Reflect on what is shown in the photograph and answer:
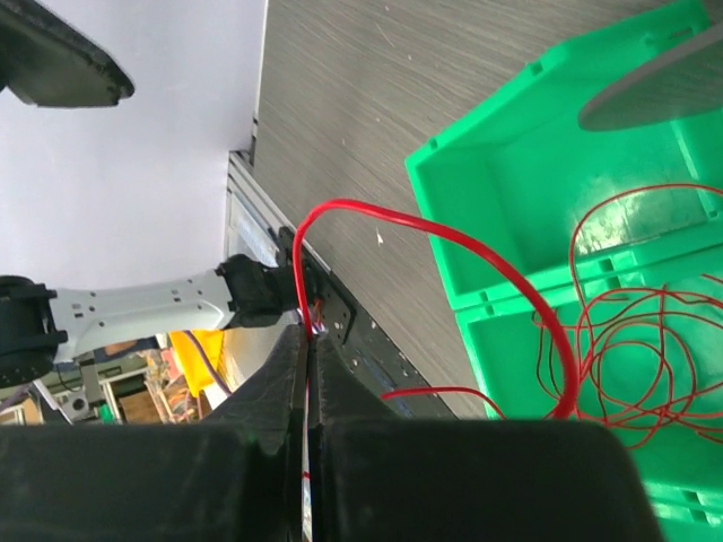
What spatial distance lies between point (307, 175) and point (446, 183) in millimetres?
312

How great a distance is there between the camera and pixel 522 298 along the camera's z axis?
31.5cm

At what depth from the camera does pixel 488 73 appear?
39.1 cm

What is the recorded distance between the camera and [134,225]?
82.5 cm

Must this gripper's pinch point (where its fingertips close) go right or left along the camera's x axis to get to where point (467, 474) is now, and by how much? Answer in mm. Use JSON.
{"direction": "right", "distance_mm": 23}

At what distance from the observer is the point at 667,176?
0.996 feet

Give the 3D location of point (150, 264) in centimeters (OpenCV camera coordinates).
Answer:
(-40.0, -1.2, 89.4)

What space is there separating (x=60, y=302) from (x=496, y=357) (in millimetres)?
408

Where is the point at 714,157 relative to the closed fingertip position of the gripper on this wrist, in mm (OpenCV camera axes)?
(186, -75, 102)

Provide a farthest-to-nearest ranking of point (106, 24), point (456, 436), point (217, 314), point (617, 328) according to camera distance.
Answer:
point (106, 24) → point (217, 314) → point (617, 328) → point (456, 436)

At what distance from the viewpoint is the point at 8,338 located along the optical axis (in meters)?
0.411

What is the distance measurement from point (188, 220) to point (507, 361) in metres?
0.688

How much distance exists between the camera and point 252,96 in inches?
30.65

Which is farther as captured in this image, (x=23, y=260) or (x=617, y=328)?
(x=23, y=260)

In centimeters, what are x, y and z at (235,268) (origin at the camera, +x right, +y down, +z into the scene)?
(-16.0, -0.3, 60.7)

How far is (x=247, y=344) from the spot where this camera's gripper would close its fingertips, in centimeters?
88.4

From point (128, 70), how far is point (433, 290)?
1.741ft

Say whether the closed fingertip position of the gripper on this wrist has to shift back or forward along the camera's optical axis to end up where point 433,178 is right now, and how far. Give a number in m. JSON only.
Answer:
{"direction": "forward", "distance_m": 0.223}

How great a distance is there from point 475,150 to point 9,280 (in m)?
0.434

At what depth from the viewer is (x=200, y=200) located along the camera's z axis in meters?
0.869

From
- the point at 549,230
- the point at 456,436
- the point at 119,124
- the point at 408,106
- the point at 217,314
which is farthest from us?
the point at 119,124

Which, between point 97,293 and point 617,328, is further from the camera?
point 97,293

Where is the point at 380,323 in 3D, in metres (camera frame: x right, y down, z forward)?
(0.021, 0.063, 0.588)

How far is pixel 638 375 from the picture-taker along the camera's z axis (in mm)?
339

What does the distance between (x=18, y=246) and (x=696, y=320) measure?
85.6 cm

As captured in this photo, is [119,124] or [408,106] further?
[119,124]

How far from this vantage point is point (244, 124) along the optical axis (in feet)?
2.714
